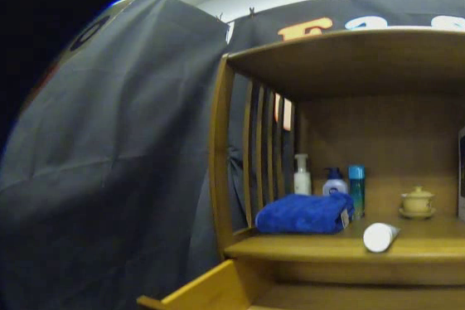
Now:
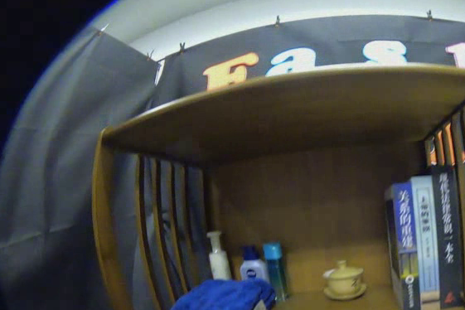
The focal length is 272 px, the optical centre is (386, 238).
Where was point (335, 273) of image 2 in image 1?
[411, 194]
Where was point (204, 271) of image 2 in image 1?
[289, 186]
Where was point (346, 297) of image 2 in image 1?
[420, 215]
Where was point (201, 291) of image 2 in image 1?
[288, 201]
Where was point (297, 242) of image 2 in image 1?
[375, 170]
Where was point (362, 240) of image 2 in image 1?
[435, 173]
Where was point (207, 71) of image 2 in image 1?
[282, 31]
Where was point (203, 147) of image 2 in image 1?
[306, 79]
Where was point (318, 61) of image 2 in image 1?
[391, 23]
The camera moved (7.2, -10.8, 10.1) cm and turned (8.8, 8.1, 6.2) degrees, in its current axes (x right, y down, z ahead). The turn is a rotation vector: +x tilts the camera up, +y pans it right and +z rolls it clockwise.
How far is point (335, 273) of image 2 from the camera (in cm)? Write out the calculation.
Same point in image 1: (411, 194)
Lens distortion: too large to triangulate
Depth by eye ≈ 57.3 cm
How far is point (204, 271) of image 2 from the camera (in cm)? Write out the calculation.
Same point in image 1: (289, 186)
Lens distortion: too large to triangulate
Depth by eye ≈ 54.9 cm
